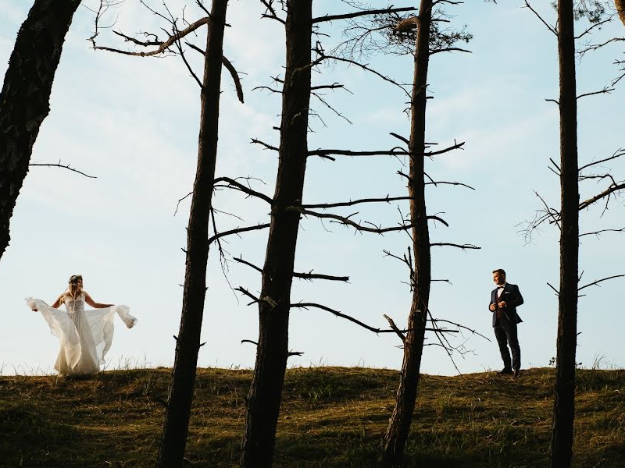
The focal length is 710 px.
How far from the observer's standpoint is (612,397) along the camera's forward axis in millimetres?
12630

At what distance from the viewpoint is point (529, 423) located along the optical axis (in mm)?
11297

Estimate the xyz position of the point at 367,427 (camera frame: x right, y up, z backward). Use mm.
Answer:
(827, -2917, -10714)

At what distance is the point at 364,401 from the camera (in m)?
12.8

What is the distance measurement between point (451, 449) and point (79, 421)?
19.3ft

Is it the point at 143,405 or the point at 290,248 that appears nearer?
the point at 290,248

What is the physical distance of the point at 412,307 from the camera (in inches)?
375

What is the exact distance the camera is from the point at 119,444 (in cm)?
1014

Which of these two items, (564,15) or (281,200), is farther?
(564,15)

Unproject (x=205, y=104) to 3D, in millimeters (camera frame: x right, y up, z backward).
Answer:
(-1357, 1633, -8967)

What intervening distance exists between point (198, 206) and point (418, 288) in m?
3.11

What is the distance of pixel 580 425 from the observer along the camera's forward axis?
1118 cm

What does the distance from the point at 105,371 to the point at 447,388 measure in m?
6.77

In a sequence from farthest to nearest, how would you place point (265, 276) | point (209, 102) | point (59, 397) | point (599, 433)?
point (59, 397) → point (599, 433) → point (209, 102) → point (265, 276)

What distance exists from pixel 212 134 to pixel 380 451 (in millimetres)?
4733

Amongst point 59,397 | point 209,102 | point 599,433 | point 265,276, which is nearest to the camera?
point 265,276

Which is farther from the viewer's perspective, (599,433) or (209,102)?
(599,433)

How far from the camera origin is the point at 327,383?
13688 millimetres

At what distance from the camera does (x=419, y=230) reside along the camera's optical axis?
9585 mm

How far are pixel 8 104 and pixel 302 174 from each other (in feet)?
8.70

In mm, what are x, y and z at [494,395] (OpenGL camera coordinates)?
(3336, -2978, -13147)

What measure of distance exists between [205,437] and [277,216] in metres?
5.18

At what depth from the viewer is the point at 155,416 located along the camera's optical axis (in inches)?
470
